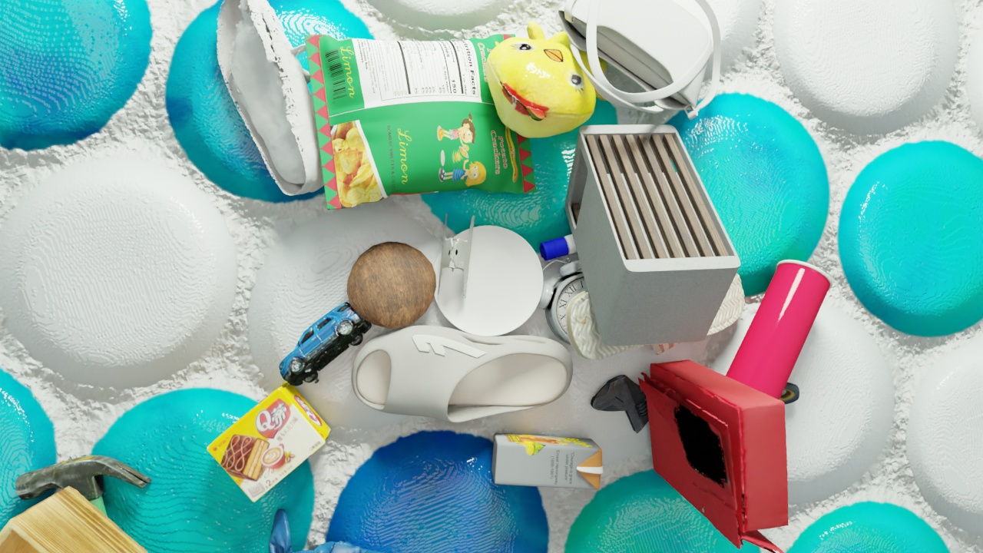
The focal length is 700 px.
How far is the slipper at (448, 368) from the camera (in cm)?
81.9
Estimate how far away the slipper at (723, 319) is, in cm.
85.3
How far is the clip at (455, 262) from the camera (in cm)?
83.8
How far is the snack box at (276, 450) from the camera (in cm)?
80.9
